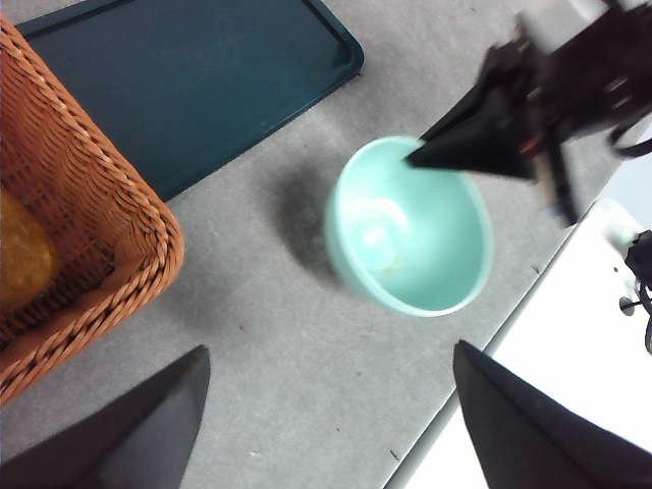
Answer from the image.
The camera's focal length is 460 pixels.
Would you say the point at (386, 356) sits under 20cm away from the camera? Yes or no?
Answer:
No.
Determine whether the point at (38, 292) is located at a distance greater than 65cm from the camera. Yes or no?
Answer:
No.
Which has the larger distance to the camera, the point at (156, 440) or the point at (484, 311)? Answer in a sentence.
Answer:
It would be the point at (484, 311).
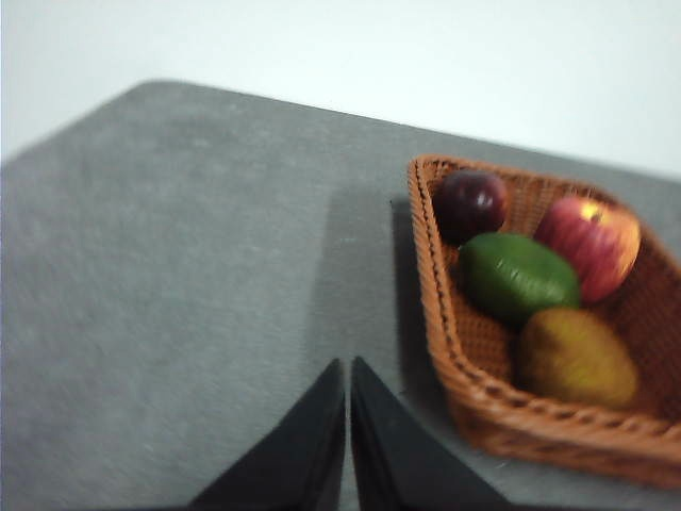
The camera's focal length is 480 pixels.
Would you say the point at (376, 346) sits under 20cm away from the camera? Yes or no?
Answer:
No.
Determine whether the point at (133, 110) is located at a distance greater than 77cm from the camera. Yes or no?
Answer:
No.
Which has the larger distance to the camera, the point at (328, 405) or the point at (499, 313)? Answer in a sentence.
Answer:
It would be the point at (499, 313).
